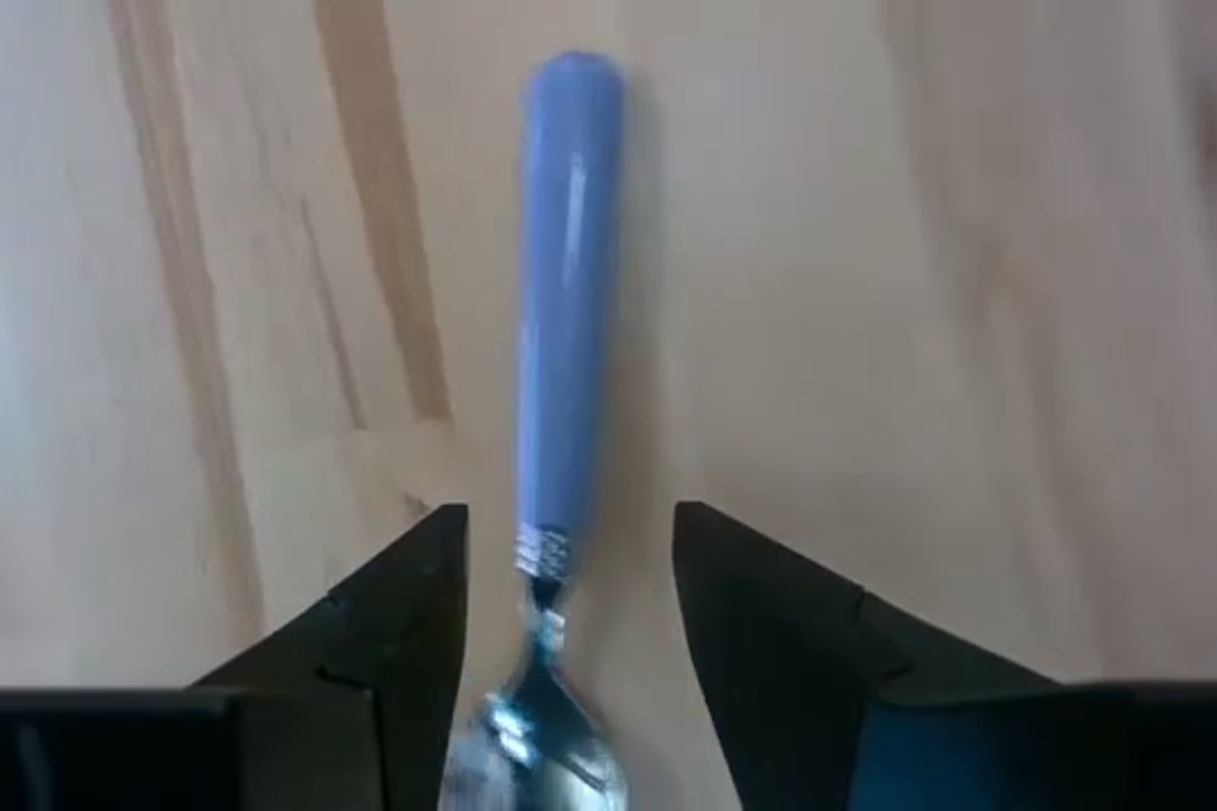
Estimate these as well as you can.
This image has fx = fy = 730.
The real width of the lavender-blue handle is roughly 1.5 cm.
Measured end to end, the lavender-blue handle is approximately 9.1 cm.
